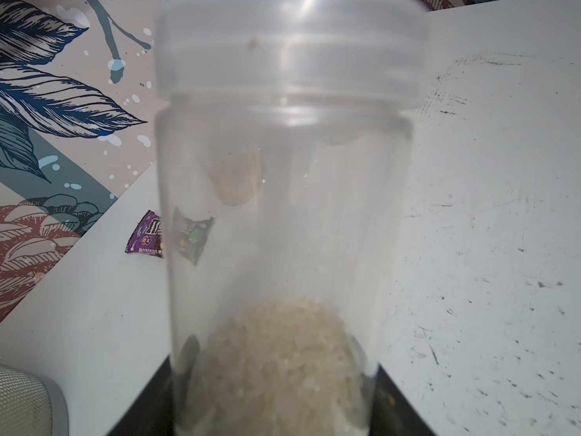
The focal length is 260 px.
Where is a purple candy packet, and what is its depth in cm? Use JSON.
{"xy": [146, 241], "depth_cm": 34.6}
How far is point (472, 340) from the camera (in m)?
0.18
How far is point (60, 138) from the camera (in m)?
0.44
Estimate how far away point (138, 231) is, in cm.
36.7
